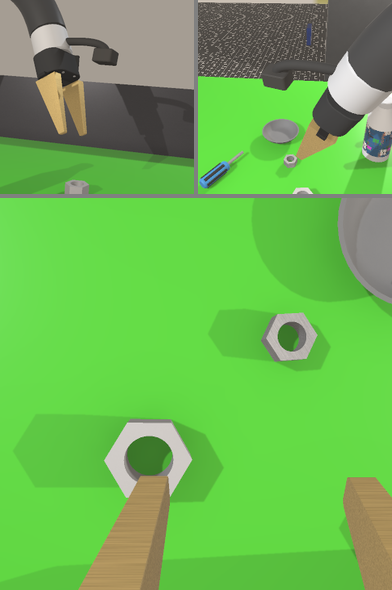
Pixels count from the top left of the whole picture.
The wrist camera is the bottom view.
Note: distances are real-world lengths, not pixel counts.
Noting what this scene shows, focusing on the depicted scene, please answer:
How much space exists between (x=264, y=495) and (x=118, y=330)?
126mm

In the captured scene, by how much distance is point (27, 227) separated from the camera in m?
0.23

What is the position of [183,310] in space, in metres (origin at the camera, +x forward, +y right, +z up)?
(0.238, -0.006, 0.047)

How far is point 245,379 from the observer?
0.24 metres

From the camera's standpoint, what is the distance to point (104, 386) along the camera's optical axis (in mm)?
236

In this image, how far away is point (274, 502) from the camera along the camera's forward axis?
0.804 feet

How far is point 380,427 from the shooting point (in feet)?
0.82

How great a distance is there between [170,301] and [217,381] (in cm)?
5.2

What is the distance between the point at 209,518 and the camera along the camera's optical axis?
0.796 feet

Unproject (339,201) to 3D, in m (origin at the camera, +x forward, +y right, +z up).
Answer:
(0.242, 0.085, 0.114)

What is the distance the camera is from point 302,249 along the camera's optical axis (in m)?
0.24

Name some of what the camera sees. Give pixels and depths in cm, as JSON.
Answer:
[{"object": "nut", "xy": [301, 330], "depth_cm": 23.4}]

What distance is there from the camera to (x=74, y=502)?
0.24 meters
